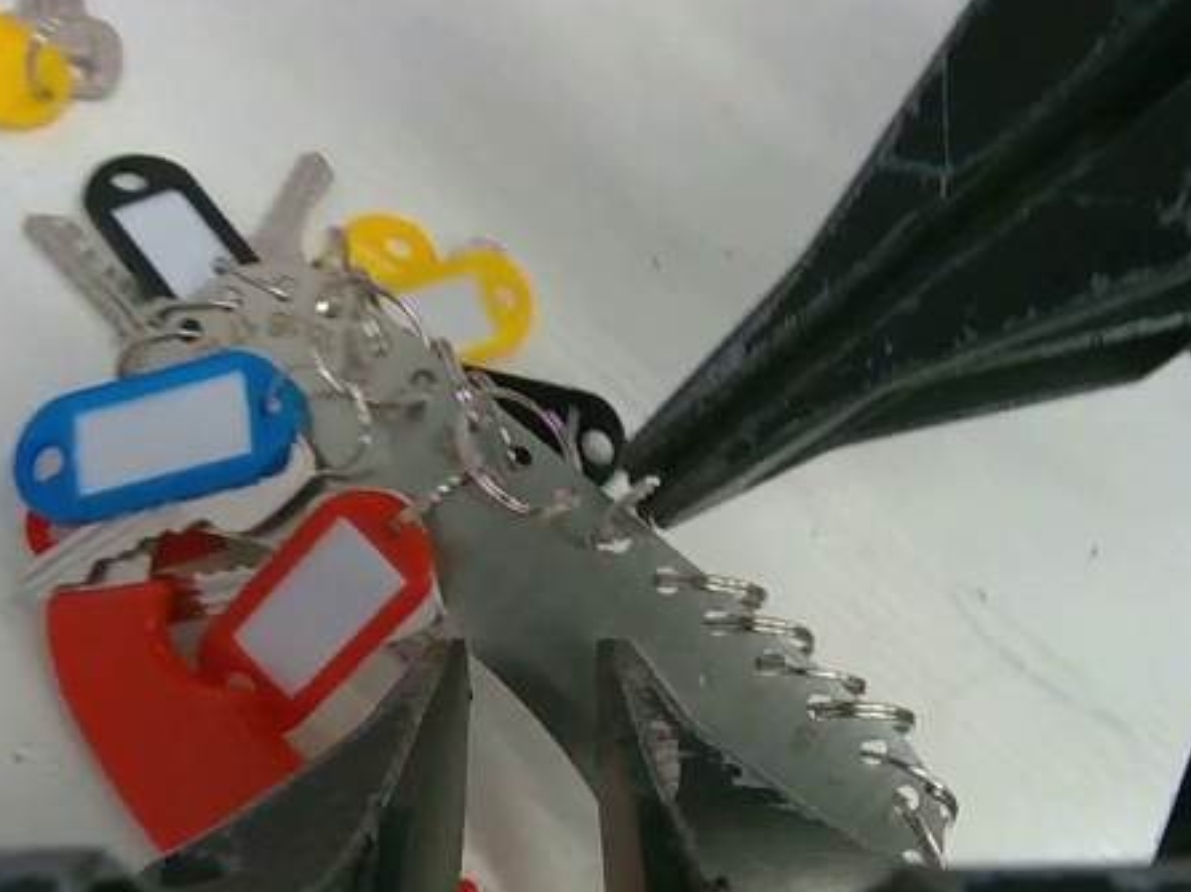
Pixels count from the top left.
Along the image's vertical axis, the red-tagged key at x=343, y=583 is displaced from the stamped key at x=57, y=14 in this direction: down.
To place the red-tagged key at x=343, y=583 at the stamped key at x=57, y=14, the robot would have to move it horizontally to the left in the image.
